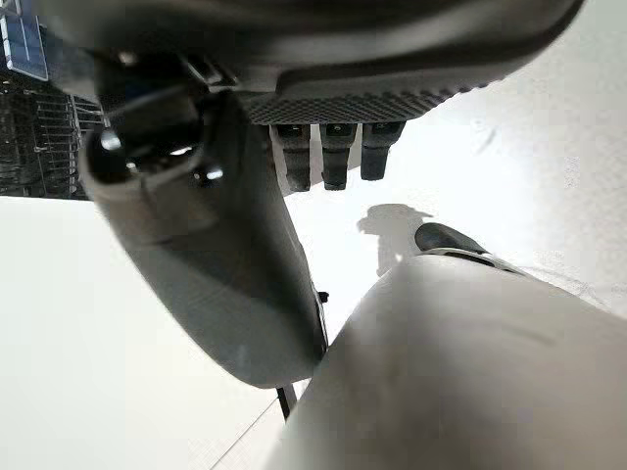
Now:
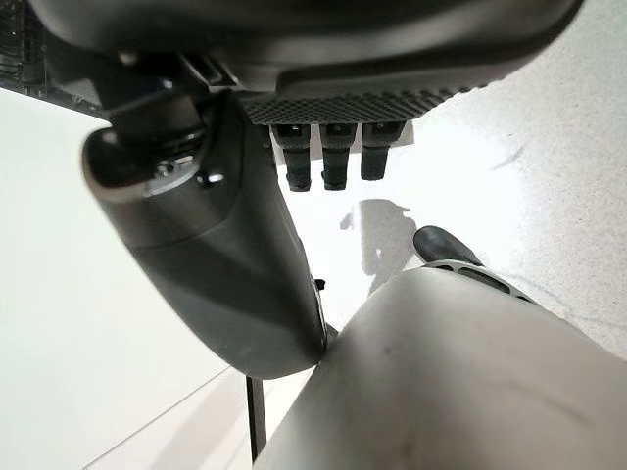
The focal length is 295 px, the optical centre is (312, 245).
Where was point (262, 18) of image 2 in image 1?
on the gripper
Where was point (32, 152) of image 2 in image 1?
[41, 244]
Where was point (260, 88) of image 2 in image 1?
on the gripper
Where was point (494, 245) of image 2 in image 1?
[491, 228]
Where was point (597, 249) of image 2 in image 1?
[593, 207]
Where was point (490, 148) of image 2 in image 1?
[460, 139]
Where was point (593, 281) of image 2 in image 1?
[599, 239]
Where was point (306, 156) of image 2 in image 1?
on the gripper
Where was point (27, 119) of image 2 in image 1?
[32, 217]
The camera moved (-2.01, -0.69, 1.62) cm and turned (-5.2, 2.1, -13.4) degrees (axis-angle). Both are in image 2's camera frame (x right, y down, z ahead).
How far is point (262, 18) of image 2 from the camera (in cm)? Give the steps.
Same point in image 1: it moves with the camera, so can't triangulate
Estimated depth ≈ 4.3 cm
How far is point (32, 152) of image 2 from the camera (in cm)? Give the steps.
Same point in image 1: (41, 244)
Lens distortion: small
Corrected for the turn = (41, 244) rotated by (5.2, -2.1, 13.4) degrees = (28, 149)
Parallax in x = 28 − 32 = -4 px, too small to triangulate
Estimated depth ≈ 33.5 cm
